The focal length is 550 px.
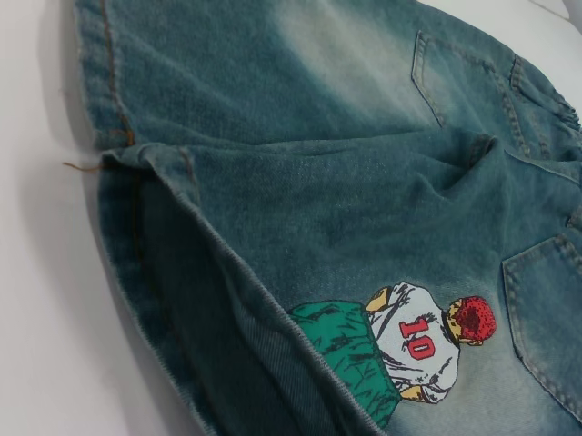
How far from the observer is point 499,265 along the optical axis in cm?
34.2

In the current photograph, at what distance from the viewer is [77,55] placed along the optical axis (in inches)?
8.61

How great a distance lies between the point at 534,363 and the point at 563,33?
585 mm

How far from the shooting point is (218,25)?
288mm

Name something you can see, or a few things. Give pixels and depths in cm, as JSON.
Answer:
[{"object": "hem", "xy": [137, 182], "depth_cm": 20.9}]

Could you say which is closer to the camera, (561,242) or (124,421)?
(124,421)

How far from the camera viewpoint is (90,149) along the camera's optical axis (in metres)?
0.211

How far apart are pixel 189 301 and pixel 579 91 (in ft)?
2.107

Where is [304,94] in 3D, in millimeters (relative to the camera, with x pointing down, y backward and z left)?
(-71, -308, -11)

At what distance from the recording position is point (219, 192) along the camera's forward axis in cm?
22.3

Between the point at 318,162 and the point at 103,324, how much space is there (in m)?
0.120

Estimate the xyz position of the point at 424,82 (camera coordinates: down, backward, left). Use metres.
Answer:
(-0.101, -0.402, -0.100)

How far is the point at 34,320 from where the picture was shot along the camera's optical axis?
171 mm

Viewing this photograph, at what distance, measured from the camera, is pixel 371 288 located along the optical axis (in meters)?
0.263

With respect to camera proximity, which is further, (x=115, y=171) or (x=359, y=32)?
(x=359, y=32)

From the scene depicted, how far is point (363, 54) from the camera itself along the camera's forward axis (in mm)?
368

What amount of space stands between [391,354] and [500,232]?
135 mm
